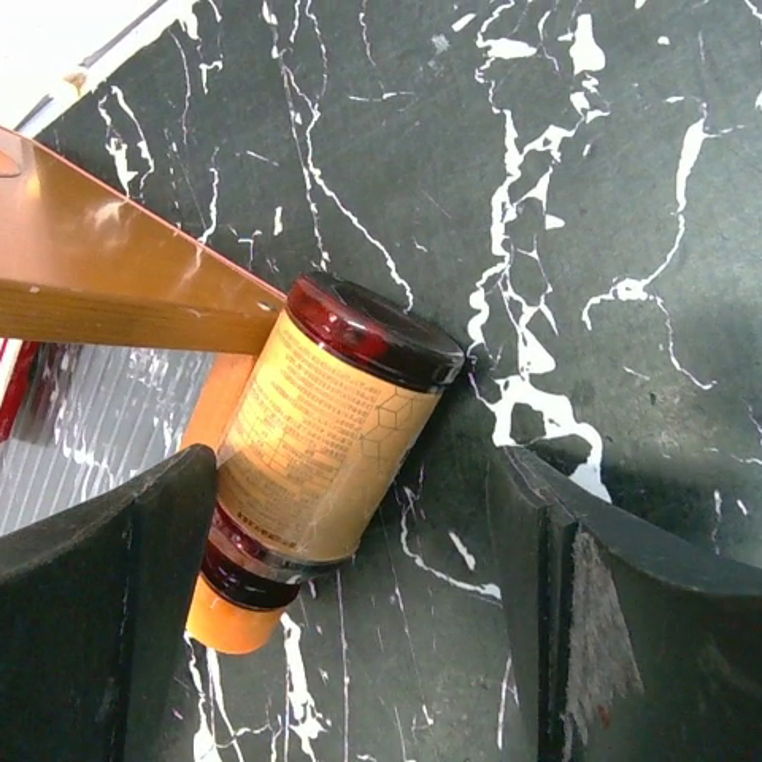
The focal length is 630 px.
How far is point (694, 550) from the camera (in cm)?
8.3
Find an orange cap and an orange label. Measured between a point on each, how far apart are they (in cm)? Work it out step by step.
Orange cap: at (230, 627), depth ≈ 16.1 cm
Orange label: at (323, 432), depth ≈ 13.5 cm
Offset across the image ≈ 5.9 cm
Depth offset = 16.1 − 13.5 = 2.6 cm
Distance = √(offset across the image² + depth offset²) = √(5.9² + 2.6²) = 6.4 cm
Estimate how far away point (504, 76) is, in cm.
16.0
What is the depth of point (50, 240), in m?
0.13
